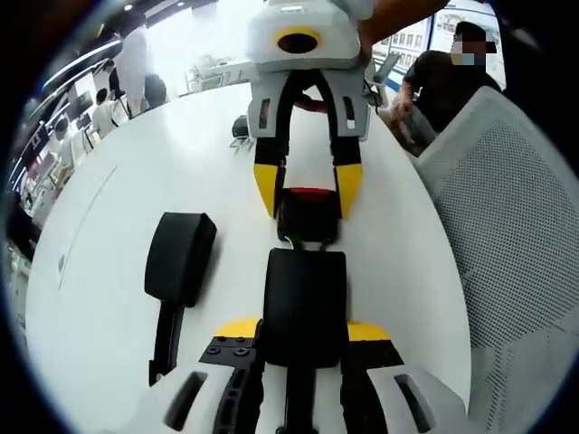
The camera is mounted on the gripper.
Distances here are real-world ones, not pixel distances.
The spot at 251,85 and the spot at 407,168 are 8.5 in apart.
The range from the camera to the spot at 230,173 is 8.1 in.
The spot at 251,85 has a depth from the camera of 4.9 in.
The spot at 184,92 has a depth from the camera of 120.5 in.
The distance from the camera to the spot at 374,329 is 3.4 in.
